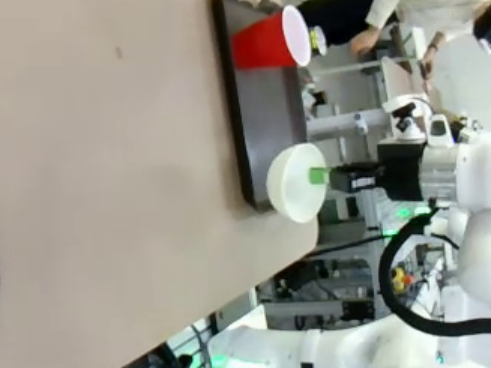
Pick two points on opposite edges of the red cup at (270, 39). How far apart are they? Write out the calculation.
Actual span: about 8.4 cm
Edges: (268, 17), (273, 67)
Span in the image = sqrt((273 - 268)^2 + (67 - 17)^2) = 50 px
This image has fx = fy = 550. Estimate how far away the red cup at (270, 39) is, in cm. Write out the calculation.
Depth = focal length * actual span / span in the image = 550 * 8.4 / 50 = 92.4 cm
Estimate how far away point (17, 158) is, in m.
0.487
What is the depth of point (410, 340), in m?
0.894
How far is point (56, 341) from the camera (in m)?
0.508
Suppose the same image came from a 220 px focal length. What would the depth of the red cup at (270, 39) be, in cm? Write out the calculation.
Depth = focal length * actual span / span in the image = 220 * 8.4 / 50 = 37.0 cm
